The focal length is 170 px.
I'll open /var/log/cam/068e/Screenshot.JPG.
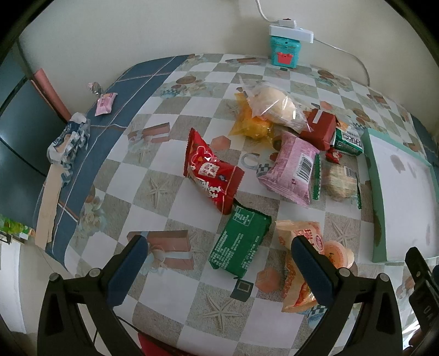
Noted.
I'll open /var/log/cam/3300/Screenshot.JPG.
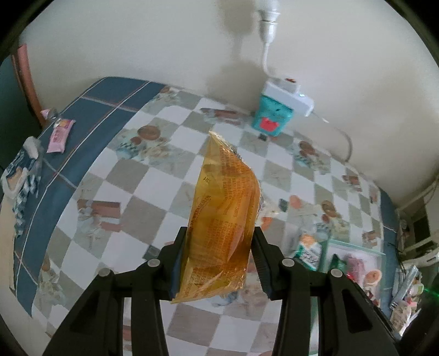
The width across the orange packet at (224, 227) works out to 3.9 centimetres.
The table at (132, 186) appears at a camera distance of 25.4 centimetres.
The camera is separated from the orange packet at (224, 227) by 9.4 centimetres.
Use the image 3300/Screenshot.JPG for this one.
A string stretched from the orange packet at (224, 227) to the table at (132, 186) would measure 21.9 centimetres.
